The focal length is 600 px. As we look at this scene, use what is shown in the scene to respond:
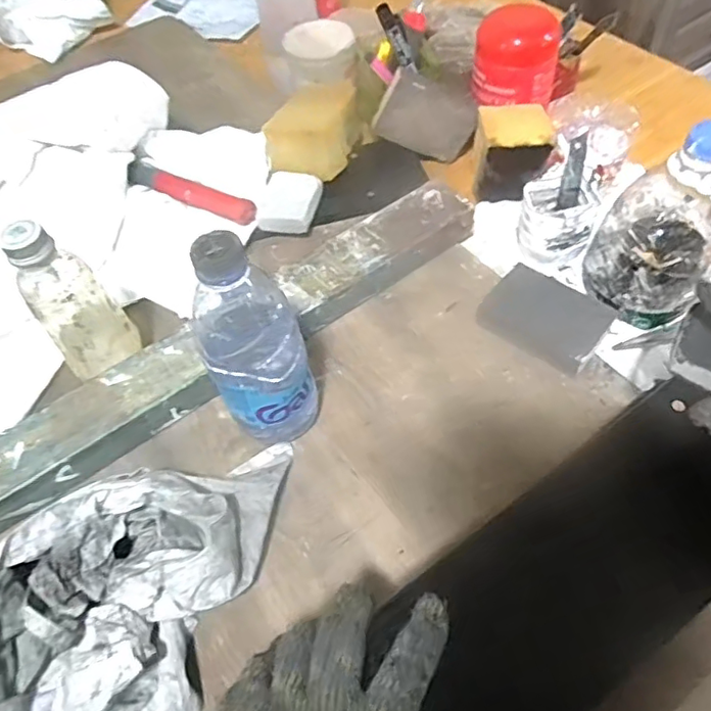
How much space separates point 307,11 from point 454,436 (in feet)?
1.842

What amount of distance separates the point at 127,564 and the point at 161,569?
35mm

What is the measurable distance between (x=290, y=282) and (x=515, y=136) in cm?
26.9

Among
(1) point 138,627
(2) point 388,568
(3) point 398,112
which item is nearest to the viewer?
(1) point 138,627

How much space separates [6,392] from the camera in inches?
20.76

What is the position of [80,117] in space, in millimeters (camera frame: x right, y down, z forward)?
(-289, -249, 630)

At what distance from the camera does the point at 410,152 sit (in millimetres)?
671

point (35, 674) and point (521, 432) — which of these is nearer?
point (35, 674)

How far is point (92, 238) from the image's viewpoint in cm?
60.8

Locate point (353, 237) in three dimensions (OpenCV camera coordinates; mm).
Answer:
(-1, -111, 567)

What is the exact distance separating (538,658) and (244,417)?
0.259 metres

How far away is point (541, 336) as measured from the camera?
1.734 feet

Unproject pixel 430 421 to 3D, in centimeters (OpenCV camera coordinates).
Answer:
(6.1, 5.4, 48.9)

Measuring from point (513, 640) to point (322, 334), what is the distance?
292 millimetres

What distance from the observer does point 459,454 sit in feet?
1.551

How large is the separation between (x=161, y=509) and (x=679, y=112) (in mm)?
736

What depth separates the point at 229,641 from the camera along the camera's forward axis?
410mm

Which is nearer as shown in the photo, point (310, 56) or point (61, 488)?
point (61, 488)

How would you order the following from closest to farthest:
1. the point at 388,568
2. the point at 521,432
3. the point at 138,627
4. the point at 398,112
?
the point at 138,627 → the point at 388,568 → the point at 521,432 → the point at 398,112

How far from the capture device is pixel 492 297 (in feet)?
1.819

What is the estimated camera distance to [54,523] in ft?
1.360

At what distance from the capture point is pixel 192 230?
0.620m

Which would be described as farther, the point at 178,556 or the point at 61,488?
the point at 61,488
